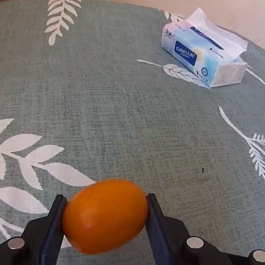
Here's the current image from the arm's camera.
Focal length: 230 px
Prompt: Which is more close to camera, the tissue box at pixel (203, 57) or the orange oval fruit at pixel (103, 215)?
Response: orange oval fruit

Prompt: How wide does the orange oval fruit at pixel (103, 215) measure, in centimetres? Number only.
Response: 4.3

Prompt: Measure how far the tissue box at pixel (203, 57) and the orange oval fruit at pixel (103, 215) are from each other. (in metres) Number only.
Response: 0.276

